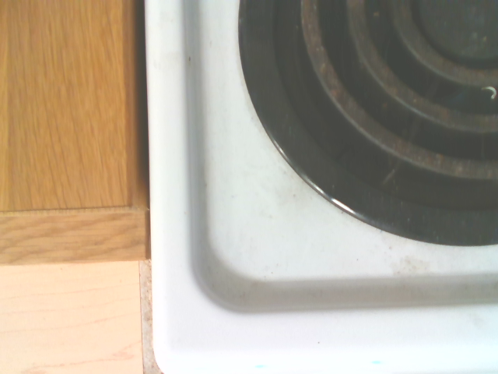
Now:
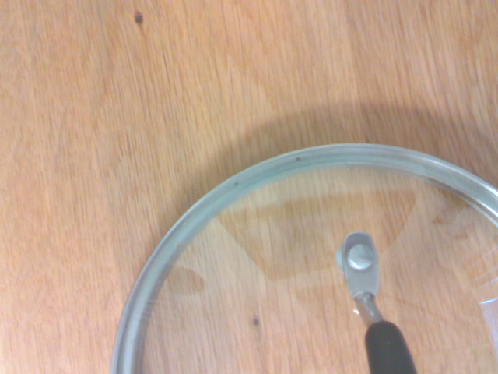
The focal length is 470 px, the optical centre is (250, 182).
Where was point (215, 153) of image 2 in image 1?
out of view
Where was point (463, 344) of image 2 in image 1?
out of view
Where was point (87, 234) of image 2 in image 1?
out of view
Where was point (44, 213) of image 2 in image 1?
out of view
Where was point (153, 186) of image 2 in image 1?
out of view
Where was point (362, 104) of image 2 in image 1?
out of view
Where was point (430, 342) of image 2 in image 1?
out of view
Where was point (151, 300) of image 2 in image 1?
out of view
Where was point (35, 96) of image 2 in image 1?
out of view
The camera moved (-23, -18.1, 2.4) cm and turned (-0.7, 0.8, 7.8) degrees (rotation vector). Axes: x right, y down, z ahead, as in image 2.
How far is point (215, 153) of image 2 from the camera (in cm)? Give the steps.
In image 1: out of view, so can't triangulate
Depth ≈ 18.3 cm
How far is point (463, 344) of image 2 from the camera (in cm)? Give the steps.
In image 1: out of view, so can't triangulate
Depth ≈ 18.2 cm
